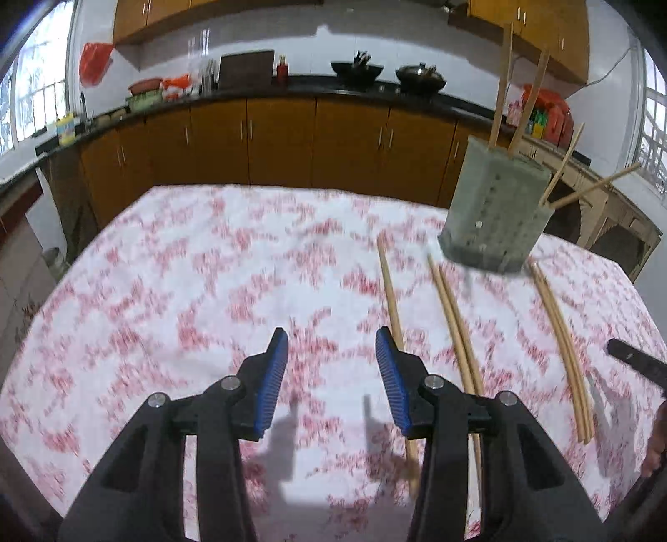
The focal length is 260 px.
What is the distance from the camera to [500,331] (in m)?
0.216

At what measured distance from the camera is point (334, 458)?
13.2cm

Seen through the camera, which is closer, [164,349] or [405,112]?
[164,349]

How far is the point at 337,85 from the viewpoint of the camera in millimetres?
1313

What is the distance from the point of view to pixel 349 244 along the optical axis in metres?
0.301

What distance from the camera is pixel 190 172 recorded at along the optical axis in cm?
138.6

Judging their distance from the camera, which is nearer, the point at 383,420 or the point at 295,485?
the point at 295,485

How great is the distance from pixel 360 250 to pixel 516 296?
0.677ft

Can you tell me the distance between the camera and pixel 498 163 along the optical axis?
7.85 inches

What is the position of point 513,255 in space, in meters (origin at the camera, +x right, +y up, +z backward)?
(0.233, 0.022, -0.270)

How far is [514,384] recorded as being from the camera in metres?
0.171

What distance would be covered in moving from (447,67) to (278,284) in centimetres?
200.1

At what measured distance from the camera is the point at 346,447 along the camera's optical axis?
0.138m

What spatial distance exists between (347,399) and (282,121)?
4.543 feet

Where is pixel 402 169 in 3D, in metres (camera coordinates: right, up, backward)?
(0.396, 0.579, -1.331)

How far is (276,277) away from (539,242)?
0.471 meters

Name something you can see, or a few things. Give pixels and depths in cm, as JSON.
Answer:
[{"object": "floral tablecloth", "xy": [199, 283], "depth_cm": 23.2}, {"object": "utensil holder", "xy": [495, 212], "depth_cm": 23.7}]

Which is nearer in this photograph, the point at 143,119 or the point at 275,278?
the point at 275,278
